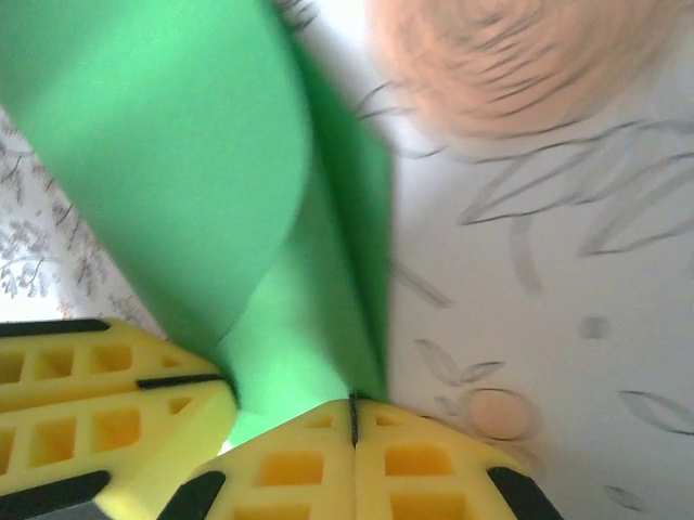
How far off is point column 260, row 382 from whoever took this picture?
From where the picture was taken, point column 260, row 382 is about 11.0 centimetres away.
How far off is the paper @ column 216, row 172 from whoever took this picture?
From where the picture was taken, the paper @ column 216, row 172 is about 9.3 centimetres away.
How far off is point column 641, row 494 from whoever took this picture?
From where the picture was taken, point column 641, row 494 is about 6.4 centimetres away.
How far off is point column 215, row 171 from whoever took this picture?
From where the picture was taken, point column 215, row 171 is about 9.3 centimetres away.
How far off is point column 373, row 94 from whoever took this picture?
From where the picture was taken, point column 373, row 94 is about 6.7 centimetres away.
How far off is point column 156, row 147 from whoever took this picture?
From where the picture was taken, point column 156, row 147 is about 10.2 centimetres away.
